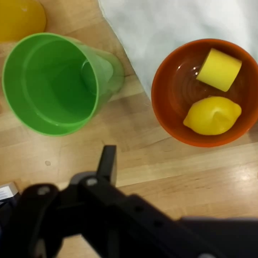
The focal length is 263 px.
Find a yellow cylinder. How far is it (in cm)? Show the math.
Position in the image: (219, 70)
Opposite edges: (203, 62), (235, 77)
Span in the image = sqrt((235 - 203)**2 + (77 - 62)**2) = 35 px
Real span ~ 3.7 cm
Distance = focal length * real span / span in the image = 263 * 3.7 / 35 = 27.8 cm
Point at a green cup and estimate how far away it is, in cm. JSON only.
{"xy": [59, 86], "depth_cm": 30.5}
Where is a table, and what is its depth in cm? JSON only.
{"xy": [159, 170], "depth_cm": 39.0}
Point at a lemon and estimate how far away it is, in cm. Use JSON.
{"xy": [212, 115], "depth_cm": 28.5}
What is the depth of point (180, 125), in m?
0.32
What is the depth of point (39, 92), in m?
0.27
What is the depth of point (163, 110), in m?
0.31
